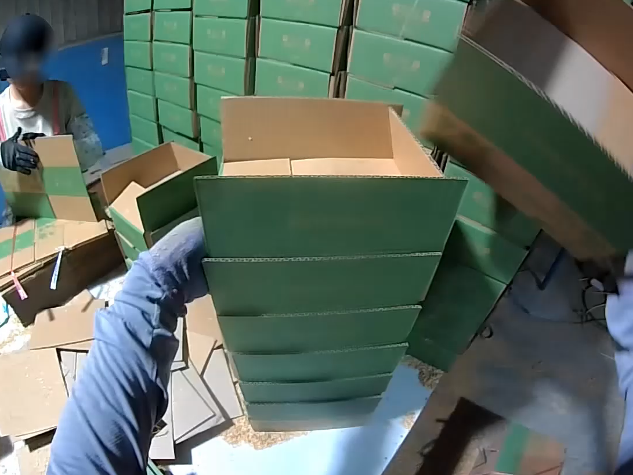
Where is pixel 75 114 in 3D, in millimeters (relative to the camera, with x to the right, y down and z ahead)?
(-843, -402, 965)

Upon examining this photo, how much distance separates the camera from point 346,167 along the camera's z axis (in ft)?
1.574

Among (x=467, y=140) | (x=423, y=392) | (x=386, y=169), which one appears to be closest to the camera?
(x=467, y=140)

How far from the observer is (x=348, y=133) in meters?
0.462

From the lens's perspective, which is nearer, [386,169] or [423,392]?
[386,169]

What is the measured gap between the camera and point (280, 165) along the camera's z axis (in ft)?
1.562

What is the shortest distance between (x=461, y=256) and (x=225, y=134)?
48.6cm

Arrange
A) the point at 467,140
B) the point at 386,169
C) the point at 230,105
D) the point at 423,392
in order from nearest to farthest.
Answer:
the point at 467,140 < the point at 230,105 < the point at 386,169 < the point at 423,392

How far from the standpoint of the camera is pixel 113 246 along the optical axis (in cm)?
88.7

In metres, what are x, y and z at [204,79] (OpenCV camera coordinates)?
(-0.287, -0.387, 0.794)

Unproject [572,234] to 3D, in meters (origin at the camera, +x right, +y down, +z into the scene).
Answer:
(0.260, 0.001, 0.295)

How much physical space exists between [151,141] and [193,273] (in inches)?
36.54

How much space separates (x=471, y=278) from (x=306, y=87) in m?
0.499

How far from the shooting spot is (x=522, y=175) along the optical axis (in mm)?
285

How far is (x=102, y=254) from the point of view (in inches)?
34.31

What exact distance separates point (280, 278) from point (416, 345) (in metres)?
0.558

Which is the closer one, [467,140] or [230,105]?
[467,140]

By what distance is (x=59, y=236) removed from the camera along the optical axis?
33.04 inches

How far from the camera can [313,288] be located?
1.239ft

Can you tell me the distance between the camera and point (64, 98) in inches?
36.18

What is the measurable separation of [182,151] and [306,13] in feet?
1.768

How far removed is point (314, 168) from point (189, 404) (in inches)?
21.92
